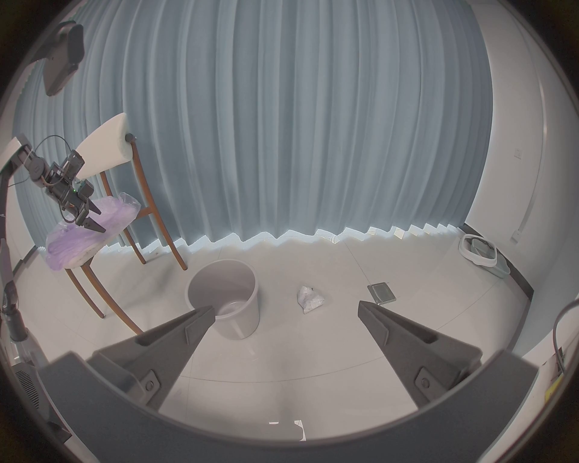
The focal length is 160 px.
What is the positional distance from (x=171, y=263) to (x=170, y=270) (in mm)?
59

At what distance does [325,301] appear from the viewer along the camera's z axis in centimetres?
61.3

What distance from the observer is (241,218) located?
839 millimetres

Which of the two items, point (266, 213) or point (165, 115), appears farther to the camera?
point (266, 213)

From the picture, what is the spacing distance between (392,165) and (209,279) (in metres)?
1.07

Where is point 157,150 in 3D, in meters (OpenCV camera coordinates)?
(-0.620, -0.382, 0.543)

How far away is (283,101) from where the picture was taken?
560 mm

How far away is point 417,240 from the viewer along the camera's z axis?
95.2cm

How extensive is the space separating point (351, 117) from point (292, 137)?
12.32 inches

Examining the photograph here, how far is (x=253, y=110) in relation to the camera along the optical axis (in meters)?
0.61

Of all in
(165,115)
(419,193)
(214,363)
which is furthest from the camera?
(419,193)

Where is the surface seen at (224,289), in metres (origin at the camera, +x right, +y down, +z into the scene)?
(-0.254, 0.225, 0.569)

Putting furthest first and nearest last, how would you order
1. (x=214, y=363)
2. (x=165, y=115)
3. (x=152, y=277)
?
(x=152, y=277), (x=165, y=115), (x=214, y=363)

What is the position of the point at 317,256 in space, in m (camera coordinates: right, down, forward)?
(0.157, 0.134, 0.839)

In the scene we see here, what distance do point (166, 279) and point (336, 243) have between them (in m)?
0.99

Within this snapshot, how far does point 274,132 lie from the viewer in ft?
2.06

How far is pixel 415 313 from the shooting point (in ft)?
1.71

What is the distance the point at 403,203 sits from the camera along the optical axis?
900 mm

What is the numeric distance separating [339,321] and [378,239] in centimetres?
66.3

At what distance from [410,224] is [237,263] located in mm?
1179

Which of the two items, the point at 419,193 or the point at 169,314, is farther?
the point at 419,193

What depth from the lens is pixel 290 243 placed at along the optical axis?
3.074ft

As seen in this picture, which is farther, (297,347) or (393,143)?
(393,143)
